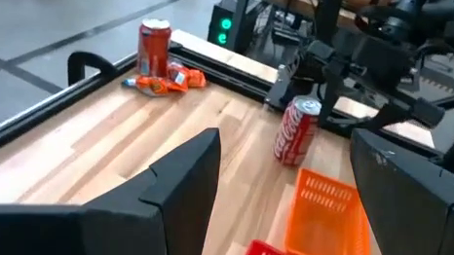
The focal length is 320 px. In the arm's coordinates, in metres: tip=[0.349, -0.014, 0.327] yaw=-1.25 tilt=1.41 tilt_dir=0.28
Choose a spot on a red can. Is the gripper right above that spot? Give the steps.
Red can: at (300, 118)
Going straight down, the gripper lands: below the picture
Offset right in the picture ≈ 0.115 m
Offset up in the picture ≈ 0.356 m
Picture right, in the arm's axes = (cos(yaw), sin(yaw)) = (cos(-1.25), sin(-1.25)) = (0.315, -0.949)
Picture up, in the arm's axes = (-sin(yaw), cos(yaw)) = (0.949, 0.315)
Move = offset right * picture right + offset up * picture up = 0.115 * (0.315, -0.949) + 0.356 * (0.949, 0.315) = (0.374, 0.003) m
Target = tip + move = (0.349, -0.014) + (0.374, 0.003) = (0.723, -0.011) m
Length of the move = sqrt(0.374^2 + 0.003^2) = 0.374 m
Lined up (within 0.02 m)? 0.374 >= 0.02, so no
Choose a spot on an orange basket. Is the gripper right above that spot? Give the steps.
Orange basket: at (328, 235)
Going straight down, the gripper lands: below the picture
Offset right in the picture ≈ 0.187 m
Offset up in the picture ≈ 0.228 m
Picture right, in the arm's axes = (cos(yaw), sin(yaw)) = (cos(-1.25), sin(-1.25)) = (0.315, -0.949)
Picture up, in the arm's axes = (-sin(yaw), cos(yaw)) = (0.949, 0.315)
Move = offset right * picture right + offset up * picture up = 0.187 * (0.315, -0.949) + 0.228 * (0.949, 0.315) = (0.275, -0.106) m
Target = tip + move = (0.349, -0.014) + (0.275, -0.106) = (0.624, -0.120) m
Length of the move = sqrt(0.275^2 + (-0.106)^2) = 0.295 m
Lined up (within 0.02 m)? 0.295 >= 0.02, so no
